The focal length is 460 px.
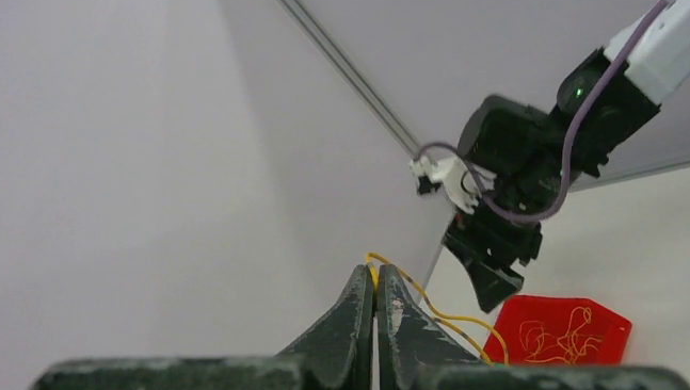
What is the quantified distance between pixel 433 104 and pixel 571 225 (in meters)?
0.390

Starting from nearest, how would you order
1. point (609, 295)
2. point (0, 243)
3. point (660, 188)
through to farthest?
point (0, 243)
point (609, 295)
point (660, 188)

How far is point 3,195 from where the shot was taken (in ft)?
2.070

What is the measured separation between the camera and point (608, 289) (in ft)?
2.254

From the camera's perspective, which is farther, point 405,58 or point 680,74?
point 405,58

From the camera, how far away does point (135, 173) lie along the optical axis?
0.736 meters

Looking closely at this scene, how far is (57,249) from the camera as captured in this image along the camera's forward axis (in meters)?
0.653

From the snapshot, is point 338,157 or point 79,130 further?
point 338,157

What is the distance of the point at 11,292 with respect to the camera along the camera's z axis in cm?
61.2

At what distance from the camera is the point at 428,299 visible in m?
0.984

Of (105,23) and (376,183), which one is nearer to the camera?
(105,23)

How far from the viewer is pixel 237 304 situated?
2.584ft

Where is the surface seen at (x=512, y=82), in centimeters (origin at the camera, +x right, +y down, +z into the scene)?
(33.0, -22.1, 88.9)

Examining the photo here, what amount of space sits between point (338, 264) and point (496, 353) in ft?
1.207

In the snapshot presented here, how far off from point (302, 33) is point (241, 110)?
0.246 m

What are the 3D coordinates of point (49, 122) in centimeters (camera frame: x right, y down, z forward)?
(-41.1, -10.1, 68.1)

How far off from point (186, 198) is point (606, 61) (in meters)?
0.632

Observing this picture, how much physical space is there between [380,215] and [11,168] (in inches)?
25.72

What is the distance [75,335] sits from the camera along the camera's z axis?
64.2 centimetres

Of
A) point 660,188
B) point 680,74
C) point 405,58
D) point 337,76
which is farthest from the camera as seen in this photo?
point 337,76

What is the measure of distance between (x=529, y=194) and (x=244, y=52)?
2.127 feet

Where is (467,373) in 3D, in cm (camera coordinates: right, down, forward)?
(0.9, 1.3, 3.2)

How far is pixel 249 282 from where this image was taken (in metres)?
0.810
